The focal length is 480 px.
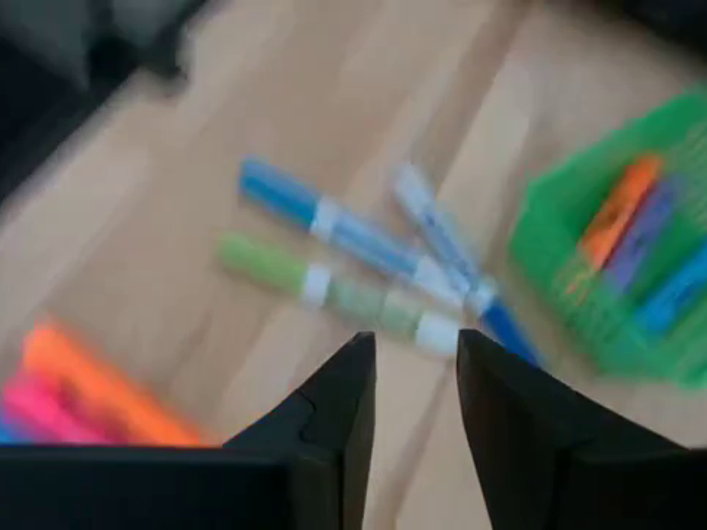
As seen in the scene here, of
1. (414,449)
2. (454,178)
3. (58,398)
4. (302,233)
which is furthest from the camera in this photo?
(454,178)

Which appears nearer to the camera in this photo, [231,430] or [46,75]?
[231,430]

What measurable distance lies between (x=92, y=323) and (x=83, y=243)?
0.131 feet

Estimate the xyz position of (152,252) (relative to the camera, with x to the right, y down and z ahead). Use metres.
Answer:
(-0.095, -0.006, 0.227)

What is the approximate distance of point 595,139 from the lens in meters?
0.29

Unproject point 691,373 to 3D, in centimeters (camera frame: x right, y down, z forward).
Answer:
(14.4, 4.6, 19.6)

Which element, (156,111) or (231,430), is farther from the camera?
(156,111)

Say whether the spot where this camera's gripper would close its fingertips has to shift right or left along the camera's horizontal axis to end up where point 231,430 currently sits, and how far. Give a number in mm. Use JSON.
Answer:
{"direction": "left", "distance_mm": 65}

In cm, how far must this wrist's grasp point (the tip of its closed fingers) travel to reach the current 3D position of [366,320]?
11.9

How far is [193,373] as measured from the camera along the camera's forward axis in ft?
0.68

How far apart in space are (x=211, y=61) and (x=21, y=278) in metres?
0.15

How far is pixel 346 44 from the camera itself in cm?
29.6

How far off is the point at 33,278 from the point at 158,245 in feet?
0.18

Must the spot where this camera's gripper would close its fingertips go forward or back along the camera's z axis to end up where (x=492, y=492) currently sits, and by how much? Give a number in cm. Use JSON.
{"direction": "back", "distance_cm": 2.7}

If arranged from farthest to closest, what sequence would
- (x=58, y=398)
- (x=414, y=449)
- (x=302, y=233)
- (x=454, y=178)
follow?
1. (x=454, y=178)
2. (x=302, y=233)
3. (x=414, y=449)
4. (x=58, y=398)

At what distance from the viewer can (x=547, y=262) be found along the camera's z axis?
0.23m

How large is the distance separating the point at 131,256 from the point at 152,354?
0.05 m

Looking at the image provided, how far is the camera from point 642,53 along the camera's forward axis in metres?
0.33

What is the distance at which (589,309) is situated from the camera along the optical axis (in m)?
0.23

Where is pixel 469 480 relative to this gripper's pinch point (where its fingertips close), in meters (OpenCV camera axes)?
(0.037, 0.075, 0.096)

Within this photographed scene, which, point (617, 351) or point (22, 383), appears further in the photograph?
point (617, 351)

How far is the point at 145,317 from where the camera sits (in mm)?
215

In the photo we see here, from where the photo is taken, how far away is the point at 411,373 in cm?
22.0

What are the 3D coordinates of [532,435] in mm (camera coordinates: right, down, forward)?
(25, 24, 65)

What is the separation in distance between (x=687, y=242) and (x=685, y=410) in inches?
3.90

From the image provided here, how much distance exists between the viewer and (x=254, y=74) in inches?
10.90

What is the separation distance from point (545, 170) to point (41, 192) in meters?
0.27
